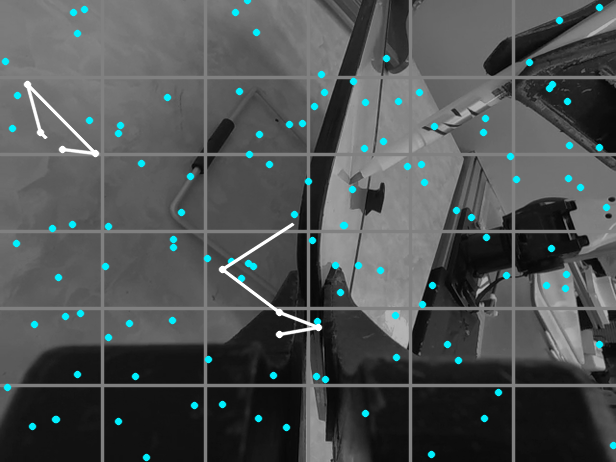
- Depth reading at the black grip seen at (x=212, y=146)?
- 27 cm.
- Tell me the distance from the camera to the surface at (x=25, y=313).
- 17 cm.
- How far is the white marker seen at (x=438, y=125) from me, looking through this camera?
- 15 cm.
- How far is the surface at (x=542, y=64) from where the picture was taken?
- 14 cm.
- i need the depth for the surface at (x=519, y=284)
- 78 cm.
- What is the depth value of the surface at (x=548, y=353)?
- 78 cm.
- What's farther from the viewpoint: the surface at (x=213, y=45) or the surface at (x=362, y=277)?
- The surface at (x=362, y=277).
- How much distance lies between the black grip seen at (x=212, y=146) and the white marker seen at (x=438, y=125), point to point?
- 17 cm.
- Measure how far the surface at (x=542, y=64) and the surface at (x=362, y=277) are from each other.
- 26 cm.
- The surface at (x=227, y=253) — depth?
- 26 cm.
